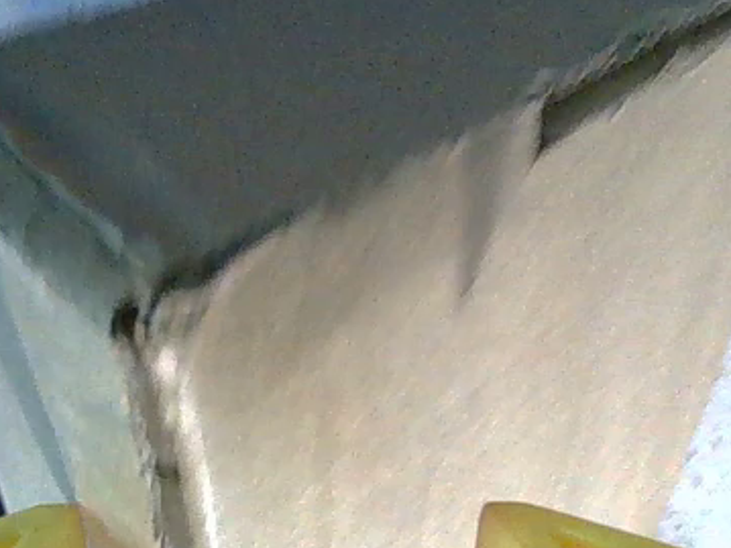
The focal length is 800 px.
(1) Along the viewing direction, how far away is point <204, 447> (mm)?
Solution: 69 mm
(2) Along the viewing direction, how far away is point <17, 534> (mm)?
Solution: 79 mm
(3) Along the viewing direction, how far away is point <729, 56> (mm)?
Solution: 124 mm
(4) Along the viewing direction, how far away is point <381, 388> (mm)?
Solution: 89 mm
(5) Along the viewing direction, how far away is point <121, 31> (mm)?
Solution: 89 mm
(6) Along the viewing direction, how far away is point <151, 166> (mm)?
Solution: 69 mm
